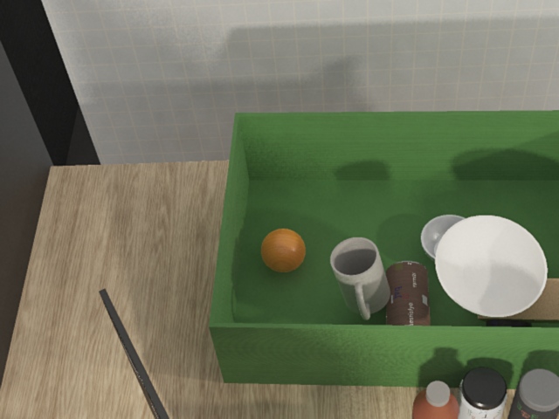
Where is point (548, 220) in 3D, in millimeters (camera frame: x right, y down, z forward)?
(446, 18, 1502)

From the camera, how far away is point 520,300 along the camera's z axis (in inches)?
51.00

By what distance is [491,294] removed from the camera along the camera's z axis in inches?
51.86

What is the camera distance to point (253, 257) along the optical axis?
1.502 metres

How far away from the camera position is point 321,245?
150.6 cm

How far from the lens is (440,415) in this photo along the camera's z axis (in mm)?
1173

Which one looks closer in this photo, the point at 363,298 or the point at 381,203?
the point at 363,298

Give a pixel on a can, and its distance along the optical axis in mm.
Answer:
(408, 294), 1360 mm

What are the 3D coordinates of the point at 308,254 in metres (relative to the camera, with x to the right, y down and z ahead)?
(0.048, 0.075, 1.498)

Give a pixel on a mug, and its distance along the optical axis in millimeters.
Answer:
(365, 285), 1309 millimeters

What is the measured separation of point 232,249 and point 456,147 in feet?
1.352

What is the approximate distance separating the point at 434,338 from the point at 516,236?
0.219 metres

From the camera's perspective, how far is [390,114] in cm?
144.8

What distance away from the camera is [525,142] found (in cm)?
148.1

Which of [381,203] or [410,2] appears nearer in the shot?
[381,203]

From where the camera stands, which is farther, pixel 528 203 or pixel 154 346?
pixel 528 203

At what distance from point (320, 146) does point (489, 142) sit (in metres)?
0.279

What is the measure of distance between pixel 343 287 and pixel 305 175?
0.313m

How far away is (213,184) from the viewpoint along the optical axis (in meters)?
1.608
